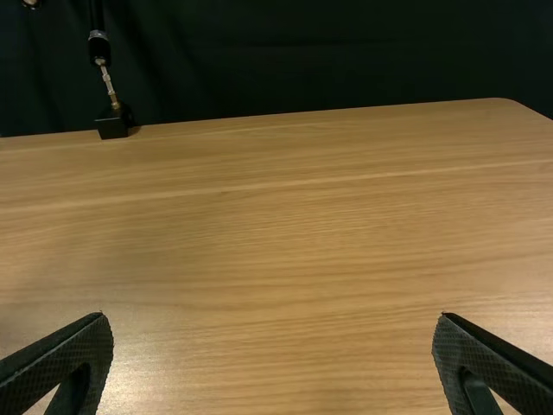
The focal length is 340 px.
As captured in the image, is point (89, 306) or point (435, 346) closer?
point (435, 346)

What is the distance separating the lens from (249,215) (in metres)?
0.372

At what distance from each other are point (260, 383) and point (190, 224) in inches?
7.52

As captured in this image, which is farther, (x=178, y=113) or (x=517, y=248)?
(x=178, y=113)

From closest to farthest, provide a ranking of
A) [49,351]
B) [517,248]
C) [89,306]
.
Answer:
[49,351] < [89,306] < [517,248]

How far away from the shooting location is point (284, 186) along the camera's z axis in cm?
41.6

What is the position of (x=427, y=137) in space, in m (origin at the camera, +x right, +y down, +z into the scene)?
(0.235, -0.108, 0.501)

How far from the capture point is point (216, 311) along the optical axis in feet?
0.894

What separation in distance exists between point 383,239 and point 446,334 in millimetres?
249

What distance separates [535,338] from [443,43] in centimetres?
58.5

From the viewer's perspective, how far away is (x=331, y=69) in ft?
2.174

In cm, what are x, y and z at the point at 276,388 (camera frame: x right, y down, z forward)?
(0.3, 11.9, 22.1)

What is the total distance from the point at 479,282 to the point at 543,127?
0.378 meters

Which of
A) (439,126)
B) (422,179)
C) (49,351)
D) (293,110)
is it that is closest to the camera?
(49,351)

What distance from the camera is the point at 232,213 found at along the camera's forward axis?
0.377m

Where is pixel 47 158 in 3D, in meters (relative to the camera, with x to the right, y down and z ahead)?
(-0.348, -0.079, 0.519)

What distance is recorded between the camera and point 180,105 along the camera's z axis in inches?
27.82

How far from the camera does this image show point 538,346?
233 millimetres

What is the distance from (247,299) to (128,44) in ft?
1.943

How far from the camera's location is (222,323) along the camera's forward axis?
0.263 meters

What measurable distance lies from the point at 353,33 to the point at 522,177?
39.8cm

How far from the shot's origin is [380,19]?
0.613m

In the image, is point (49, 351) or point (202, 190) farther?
point (202, 190)
